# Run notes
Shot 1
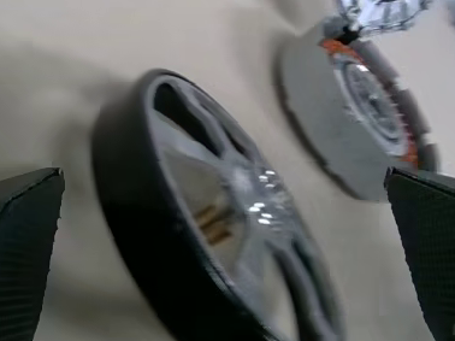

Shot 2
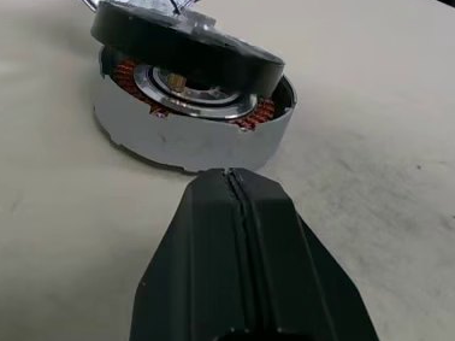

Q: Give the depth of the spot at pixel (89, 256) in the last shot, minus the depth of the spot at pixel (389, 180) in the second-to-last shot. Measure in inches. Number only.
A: 1.7
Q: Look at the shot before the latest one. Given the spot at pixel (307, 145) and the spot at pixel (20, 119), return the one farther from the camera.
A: spot at pixel (307, 145)
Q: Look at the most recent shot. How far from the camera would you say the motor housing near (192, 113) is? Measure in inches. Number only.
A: 7.6
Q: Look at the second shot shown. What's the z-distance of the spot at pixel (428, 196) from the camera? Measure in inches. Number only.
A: 9.2
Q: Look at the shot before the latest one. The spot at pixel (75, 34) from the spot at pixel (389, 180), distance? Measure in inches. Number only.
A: 3.9
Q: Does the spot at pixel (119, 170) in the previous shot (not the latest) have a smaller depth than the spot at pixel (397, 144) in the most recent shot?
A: yes
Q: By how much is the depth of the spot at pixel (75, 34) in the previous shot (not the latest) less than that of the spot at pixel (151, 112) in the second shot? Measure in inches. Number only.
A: 1.6
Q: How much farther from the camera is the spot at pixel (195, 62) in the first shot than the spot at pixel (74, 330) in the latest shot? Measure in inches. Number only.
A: 2.2
